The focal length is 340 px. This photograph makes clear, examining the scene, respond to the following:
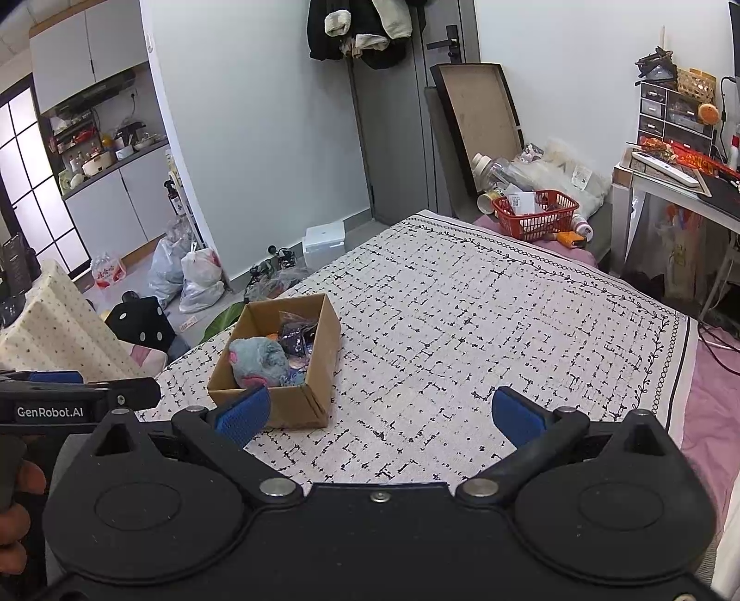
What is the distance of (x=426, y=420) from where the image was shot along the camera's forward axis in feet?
1.429

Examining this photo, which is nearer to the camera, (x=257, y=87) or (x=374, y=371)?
(x=374, y=371)

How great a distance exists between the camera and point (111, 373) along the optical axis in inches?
24.55

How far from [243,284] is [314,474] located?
1.361 meters

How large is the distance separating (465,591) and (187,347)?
1525 millimetres

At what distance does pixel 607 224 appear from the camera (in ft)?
2.667

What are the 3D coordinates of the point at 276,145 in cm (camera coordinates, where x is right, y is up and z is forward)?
(-47.8, 73.2, 141.9)

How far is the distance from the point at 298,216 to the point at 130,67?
1.917 meters

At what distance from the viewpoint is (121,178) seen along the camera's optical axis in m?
1.814

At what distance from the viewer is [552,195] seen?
2.653ft

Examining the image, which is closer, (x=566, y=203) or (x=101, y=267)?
(x=566, y=203)

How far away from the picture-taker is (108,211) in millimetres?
1840

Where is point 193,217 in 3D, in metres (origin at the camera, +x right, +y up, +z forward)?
(-0.947, 0.444, 1.527)

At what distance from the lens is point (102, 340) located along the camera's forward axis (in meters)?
0.676

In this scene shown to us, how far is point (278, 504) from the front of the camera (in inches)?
1.97

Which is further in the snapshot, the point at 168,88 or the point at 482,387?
the point at 168,88

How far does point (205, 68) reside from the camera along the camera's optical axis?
40.89 inches

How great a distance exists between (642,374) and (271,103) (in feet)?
5.304

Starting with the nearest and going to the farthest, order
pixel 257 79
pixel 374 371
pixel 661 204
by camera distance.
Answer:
1. pixel 374 371
2. pixel 661 204
3. pixel 257 79

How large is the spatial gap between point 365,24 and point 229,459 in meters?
1.431

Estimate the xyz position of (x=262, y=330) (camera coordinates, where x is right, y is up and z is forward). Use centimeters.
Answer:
(-21.1, -4.6, 59.6)

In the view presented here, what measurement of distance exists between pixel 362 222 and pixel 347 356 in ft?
4.878

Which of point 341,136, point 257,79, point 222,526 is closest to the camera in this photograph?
point 222,526
